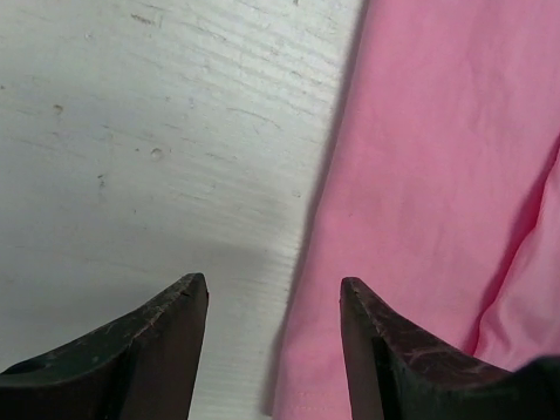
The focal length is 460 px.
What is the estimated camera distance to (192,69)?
16.4 cm

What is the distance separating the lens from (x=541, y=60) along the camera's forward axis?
194 millimetres

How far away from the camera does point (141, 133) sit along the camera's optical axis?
164mm

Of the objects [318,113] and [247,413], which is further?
[247,413]

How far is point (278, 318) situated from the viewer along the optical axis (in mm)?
193

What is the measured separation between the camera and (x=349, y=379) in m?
0.12

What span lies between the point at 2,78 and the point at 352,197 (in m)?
0.13

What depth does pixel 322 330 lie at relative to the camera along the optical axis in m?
0.19

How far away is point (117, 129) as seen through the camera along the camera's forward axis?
0.16m

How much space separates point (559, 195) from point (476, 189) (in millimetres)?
40

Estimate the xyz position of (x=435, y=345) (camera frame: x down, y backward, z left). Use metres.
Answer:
(0.026, -0.087, -0.030)

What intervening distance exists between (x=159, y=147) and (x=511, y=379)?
147 millimetres

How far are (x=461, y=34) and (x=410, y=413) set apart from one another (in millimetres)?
164

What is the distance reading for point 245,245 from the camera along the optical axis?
18.2cm

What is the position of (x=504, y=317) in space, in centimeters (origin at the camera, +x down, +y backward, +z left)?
(4.9, -20.4, -10.2)

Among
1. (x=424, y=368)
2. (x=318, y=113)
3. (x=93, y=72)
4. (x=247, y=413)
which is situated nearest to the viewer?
(x=424, y=368)

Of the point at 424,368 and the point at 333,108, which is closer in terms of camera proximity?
the point at 424,368

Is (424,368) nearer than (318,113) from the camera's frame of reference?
Yes

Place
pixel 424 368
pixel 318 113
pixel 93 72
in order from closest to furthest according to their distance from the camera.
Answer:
pixel 424 368 < pixel 93 72 < pixel 318 113

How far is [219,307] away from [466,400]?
0.492 ft

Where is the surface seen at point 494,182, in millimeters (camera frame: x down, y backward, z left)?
(-12, -201, -94)

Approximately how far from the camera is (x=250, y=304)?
188mm

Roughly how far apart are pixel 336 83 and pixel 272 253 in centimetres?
7.1
